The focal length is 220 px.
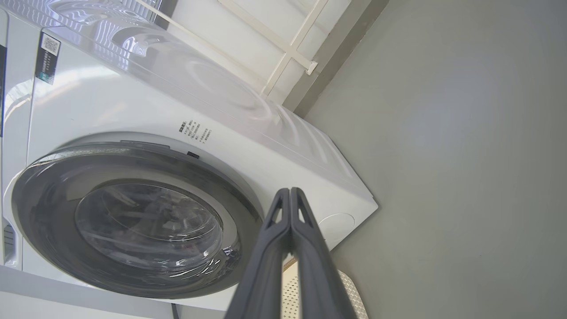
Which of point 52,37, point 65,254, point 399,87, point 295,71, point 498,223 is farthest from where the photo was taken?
point 295,71

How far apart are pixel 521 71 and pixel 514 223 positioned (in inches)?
11.62

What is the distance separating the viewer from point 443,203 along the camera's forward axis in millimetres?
426

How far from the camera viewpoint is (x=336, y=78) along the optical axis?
1.03 meters

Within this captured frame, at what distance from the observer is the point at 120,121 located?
0.33m

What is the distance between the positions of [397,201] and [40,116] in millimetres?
684

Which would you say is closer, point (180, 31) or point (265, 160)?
point (265, 160)

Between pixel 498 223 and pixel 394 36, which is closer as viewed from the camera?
pixel 498 223

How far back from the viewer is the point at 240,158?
38.6 centimetres

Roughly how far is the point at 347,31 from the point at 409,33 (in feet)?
1.05

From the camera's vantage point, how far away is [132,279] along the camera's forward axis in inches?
18.97

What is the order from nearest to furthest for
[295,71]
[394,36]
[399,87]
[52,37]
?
[52,37], [399,87], [394,36], [295,71]

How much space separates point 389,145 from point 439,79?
206mm

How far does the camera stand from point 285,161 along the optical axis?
1.311ft

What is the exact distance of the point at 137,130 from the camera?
0.34m

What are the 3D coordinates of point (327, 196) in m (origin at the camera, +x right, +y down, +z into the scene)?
(0.094, 0.079, 0.464)

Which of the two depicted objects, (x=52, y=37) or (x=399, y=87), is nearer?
(x=52, y=37)

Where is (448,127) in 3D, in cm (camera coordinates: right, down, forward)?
(36.9, -7.1, 47.6)

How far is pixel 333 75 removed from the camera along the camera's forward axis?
1041 mm

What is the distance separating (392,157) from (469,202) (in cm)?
21.1

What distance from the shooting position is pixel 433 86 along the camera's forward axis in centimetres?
55.5

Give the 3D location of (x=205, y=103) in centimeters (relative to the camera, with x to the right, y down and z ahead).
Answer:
(-12.9, -9.3, 36.5)

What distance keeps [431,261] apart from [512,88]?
1.197 ft
